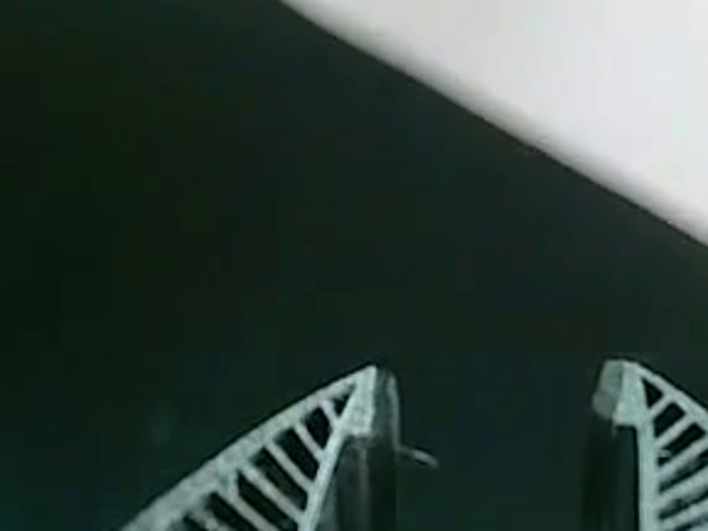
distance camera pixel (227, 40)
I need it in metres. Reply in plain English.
Pixel (227, 40) appears at a camera distance of 0.539 metres.
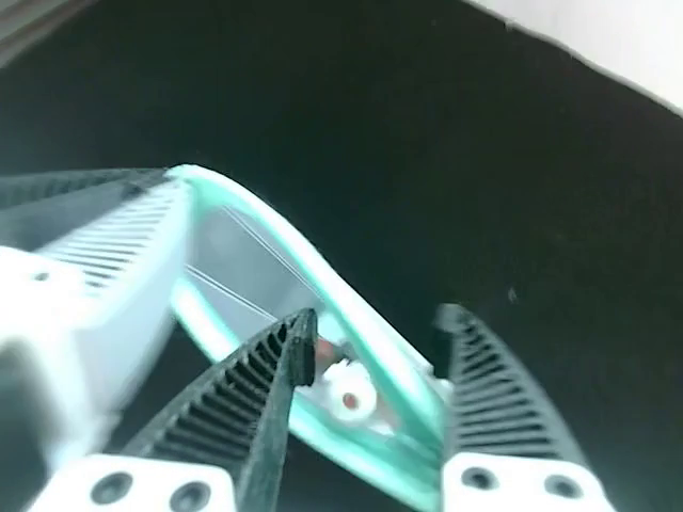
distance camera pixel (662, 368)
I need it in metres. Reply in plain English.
Pixel (662, 368) appears at a camera distance of 0.309 metres.
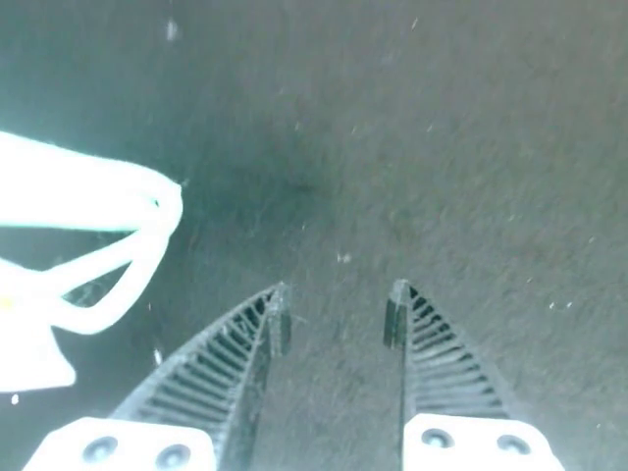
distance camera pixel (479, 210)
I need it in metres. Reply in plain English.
Pixel (479, 210) appears at a camera distance of 0.207 metres.
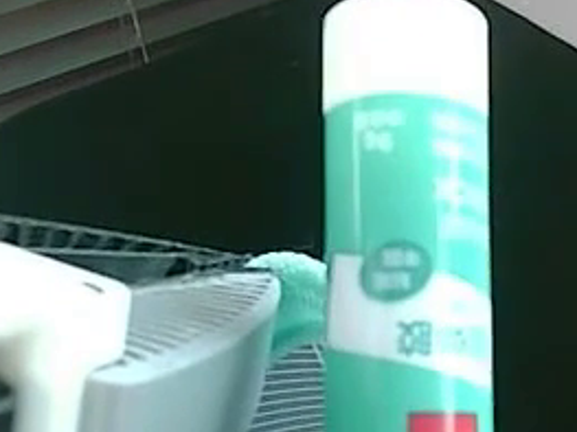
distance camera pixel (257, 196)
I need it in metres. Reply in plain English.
Pixel (257, 196) appears at a camera distance of 0.591 metres.
